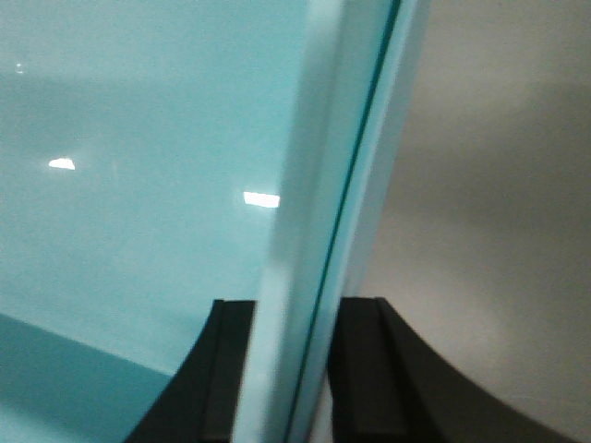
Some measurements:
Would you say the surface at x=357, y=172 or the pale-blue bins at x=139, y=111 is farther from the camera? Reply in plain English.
The pale-blue bins at x=139, y=111, it's more distant.
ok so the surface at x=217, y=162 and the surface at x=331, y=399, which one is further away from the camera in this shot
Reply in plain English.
It's the surface at x=217, y=162.
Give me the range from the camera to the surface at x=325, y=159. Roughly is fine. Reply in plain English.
That's 8 cm.
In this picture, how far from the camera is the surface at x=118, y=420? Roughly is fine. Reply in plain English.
It's about 18 cm away.
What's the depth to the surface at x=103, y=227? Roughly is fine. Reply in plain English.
Roughly 20 cm from the viewpoint.
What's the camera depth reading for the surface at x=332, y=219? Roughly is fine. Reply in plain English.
Approximately 9 cm.
